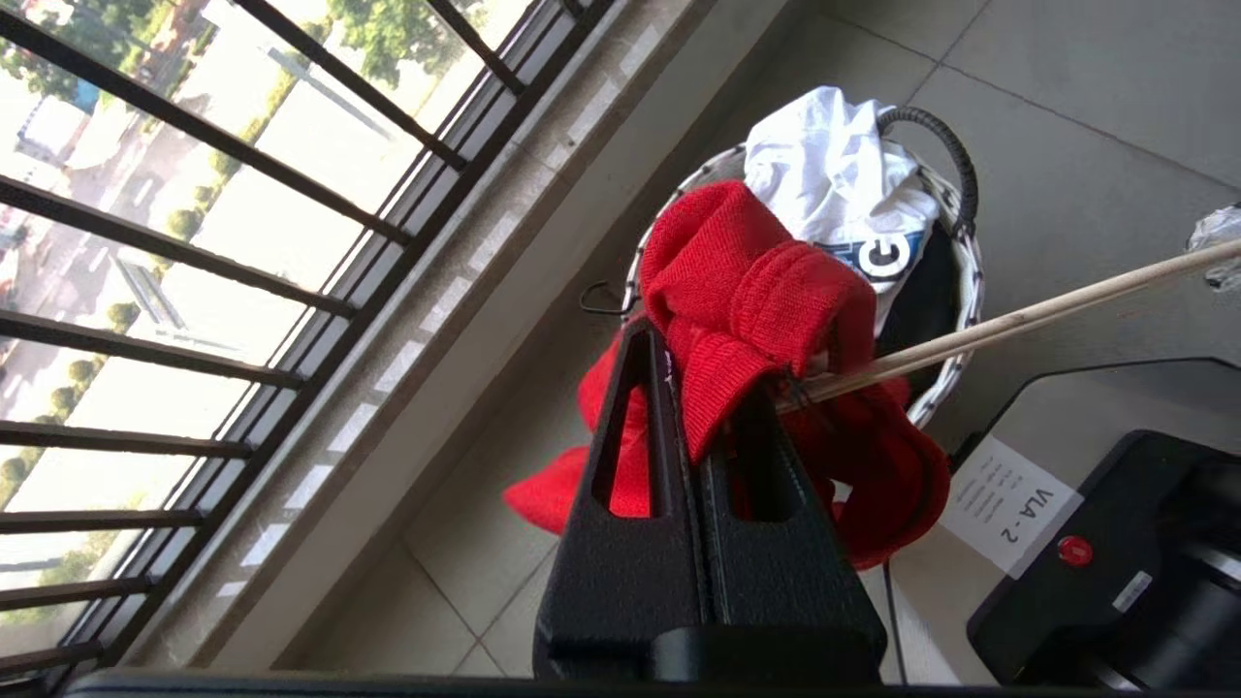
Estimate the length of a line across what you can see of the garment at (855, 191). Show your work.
Physical size: about 21.4 cm
Edges: (783, 107), (917, 262)
Apparent size = sqrt((917 - 783)^2 + (262 - 107)^2) = 205 px
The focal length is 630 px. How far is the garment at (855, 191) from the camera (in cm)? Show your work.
Depth = focal length * physical size / apparent size = 630 * 21.4 / 205 = 65.8 cm
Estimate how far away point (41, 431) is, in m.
0.709
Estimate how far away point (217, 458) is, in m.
0.883
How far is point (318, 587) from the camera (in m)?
1.073
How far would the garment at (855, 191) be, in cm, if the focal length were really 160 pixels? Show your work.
Depth = focal length * physical size / apparent size = 160 * 21.4 / 205 = 16.7 cm
